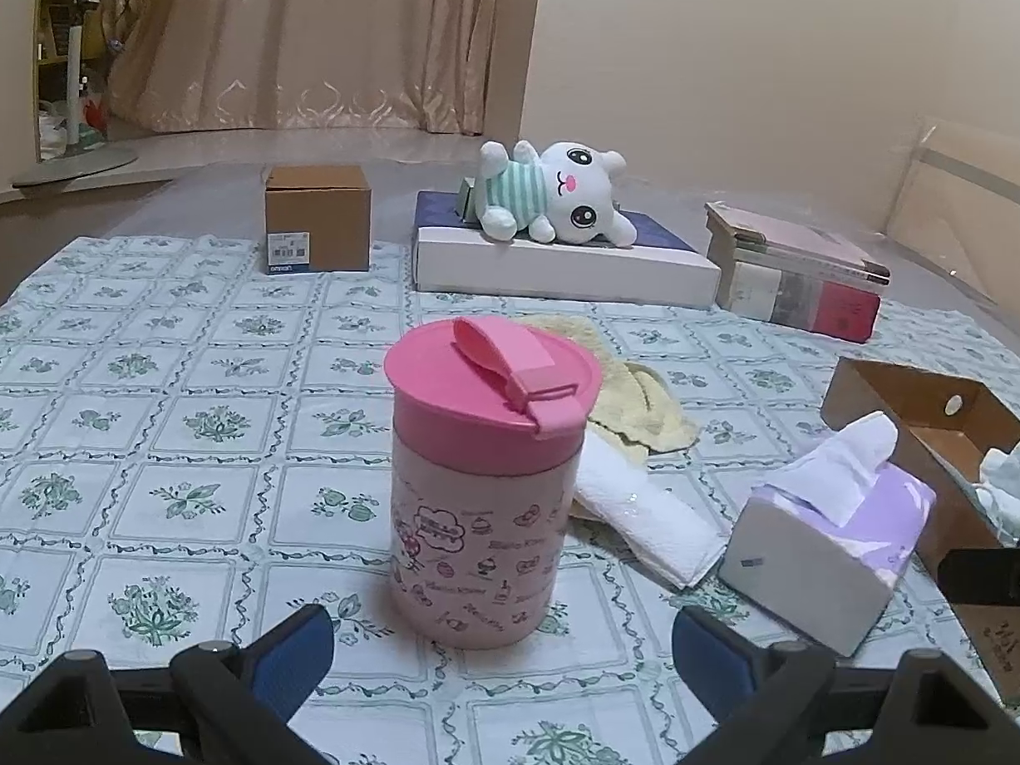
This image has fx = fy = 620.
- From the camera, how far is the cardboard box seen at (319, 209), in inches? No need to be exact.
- 24 inches
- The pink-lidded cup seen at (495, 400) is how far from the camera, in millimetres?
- 225 millimetres
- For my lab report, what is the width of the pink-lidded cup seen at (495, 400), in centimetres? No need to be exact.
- 8 centimetres
